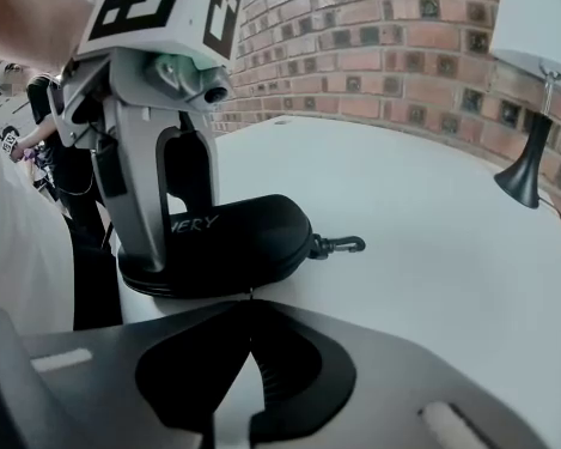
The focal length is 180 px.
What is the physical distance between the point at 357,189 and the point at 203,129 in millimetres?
193

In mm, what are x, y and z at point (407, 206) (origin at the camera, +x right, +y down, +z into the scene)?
(150, -19, 196)

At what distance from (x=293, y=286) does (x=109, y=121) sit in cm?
15.9

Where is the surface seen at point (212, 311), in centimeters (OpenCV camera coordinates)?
(-3.4, 4.6, 8.6)

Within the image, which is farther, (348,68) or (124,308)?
(348,68)

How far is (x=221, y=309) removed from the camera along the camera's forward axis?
3.56 inches

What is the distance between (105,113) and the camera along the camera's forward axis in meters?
0.052

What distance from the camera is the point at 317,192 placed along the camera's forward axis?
23.3cm

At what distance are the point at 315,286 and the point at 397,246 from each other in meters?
0.089

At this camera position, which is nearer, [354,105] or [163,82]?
[163,82]

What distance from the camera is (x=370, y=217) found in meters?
0.190

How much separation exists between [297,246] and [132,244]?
0.105m

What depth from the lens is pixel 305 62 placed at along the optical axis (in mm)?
434

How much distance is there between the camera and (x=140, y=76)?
2.09 inches

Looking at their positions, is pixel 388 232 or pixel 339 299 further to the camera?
pixel 388 232

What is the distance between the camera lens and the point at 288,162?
305 millimetres

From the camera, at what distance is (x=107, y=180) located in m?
0.065

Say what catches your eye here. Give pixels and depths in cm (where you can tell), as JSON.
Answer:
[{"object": "table lamp", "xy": [555, 40]}, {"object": "small clip", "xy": [346, 247], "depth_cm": 16.6}]
